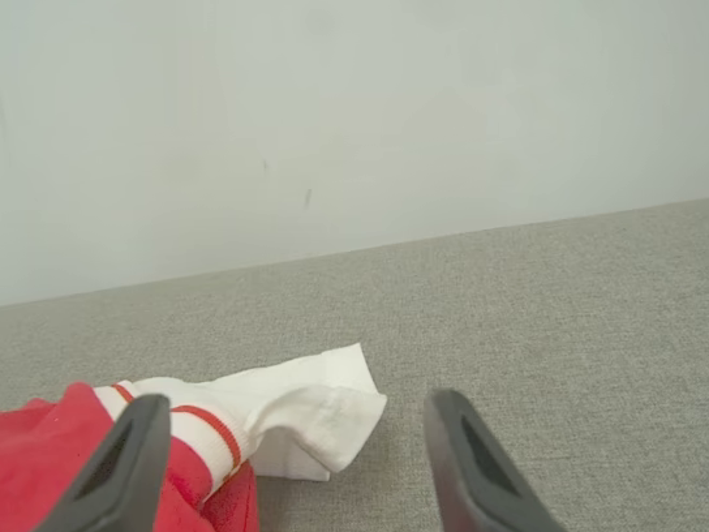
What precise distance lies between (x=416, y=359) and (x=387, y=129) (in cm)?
34.6

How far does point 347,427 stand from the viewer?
20.3 cm

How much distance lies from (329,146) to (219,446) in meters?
0.458

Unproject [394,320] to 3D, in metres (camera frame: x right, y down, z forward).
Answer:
(0.022, 0.029, 0.341)

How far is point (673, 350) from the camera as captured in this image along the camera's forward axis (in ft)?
0.902

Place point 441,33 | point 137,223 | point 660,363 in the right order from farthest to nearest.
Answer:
point 137,223
point 441,33
point 660,363

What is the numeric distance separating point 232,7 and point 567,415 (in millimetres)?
469

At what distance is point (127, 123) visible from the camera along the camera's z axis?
61.9cm

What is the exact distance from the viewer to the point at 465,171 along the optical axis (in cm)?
61.1

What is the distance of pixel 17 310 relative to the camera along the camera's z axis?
0.487m

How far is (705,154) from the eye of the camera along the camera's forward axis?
1.934 ft

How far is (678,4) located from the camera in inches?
21.81

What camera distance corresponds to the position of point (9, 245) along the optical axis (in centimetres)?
67.3

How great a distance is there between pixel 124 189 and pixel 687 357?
53.4 cm

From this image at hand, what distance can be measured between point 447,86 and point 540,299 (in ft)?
1.000

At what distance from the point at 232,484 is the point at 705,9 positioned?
21.58 inches

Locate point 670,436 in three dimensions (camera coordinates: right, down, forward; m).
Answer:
(0.115, 0.061, 0.227)

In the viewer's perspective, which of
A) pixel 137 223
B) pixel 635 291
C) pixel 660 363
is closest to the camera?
pixel 660 363

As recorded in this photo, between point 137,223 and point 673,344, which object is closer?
point 673,344

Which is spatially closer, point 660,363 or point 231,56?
point 660,363

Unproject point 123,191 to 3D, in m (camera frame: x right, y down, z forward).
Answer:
(-0.227, -0.073, 0.643)

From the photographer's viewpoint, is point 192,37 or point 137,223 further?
point 137,223

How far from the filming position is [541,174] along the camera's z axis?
60.7 cm
